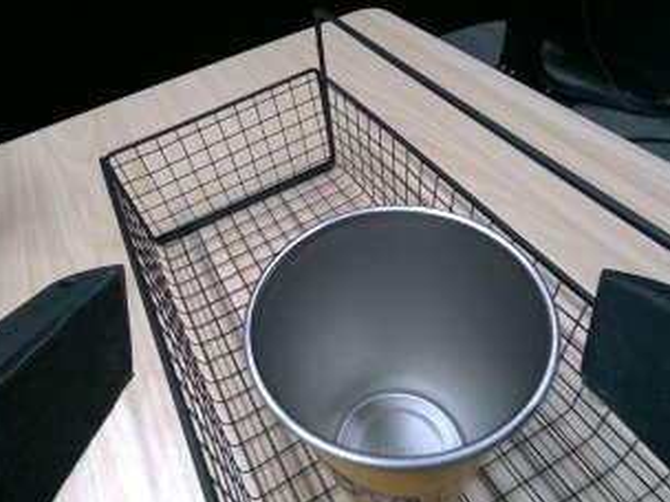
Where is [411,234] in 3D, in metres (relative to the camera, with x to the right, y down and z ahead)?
(0.026, -0.006, 0.167)

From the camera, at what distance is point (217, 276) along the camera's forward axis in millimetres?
302

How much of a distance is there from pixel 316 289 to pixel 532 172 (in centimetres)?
22.4

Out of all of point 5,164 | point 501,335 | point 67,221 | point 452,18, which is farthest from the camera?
point 452,18

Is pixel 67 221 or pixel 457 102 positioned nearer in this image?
pixel 457 102

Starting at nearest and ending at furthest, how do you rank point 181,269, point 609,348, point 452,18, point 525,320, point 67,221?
point 609,348 → point 525,320 → point 181,269 → point 67,221 → point 452,18

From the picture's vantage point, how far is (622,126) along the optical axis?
4.453 ft

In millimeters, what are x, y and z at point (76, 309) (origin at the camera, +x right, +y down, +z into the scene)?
(-39, 9, 69)

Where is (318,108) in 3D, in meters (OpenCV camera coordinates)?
(-0.015, -0.123, 0.414)

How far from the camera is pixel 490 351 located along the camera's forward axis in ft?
0.591

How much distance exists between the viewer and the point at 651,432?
0.079 m

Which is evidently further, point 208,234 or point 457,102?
point 208,234

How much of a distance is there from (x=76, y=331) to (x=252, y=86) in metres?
0.423

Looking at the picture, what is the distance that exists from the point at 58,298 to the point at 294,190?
0.283 m

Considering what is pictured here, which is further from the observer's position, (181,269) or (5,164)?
(5,164)

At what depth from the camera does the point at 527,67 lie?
137.7cm

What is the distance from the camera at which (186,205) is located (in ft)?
1.154

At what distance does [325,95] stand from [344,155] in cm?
6.3

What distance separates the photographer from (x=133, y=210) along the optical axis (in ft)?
0.986

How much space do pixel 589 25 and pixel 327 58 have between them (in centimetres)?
125.1

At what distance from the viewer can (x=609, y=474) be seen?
207 mm

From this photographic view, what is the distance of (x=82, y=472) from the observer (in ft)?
0.746

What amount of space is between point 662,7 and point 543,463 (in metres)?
1.429
